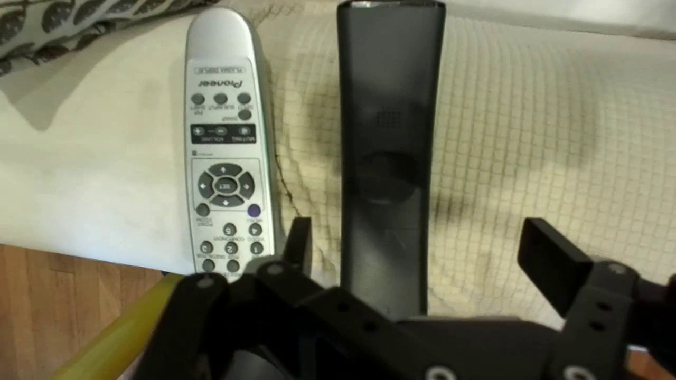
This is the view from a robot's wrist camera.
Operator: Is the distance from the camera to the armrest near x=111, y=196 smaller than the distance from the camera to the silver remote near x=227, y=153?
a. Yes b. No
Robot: b.
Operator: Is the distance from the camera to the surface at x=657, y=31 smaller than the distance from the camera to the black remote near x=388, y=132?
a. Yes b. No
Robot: b.
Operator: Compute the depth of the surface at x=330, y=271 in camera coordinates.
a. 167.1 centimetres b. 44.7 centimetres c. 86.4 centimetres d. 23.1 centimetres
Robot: d.
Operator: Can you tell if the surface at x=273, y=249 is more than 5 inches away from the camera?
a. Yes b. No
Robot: a.
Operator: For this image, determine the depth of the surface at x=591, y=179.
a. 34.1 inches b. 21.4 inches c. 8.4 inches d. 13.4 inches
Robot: c.
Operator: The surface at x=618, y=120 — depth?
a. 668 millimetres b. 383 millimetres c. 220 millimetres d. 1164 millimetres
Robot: c.
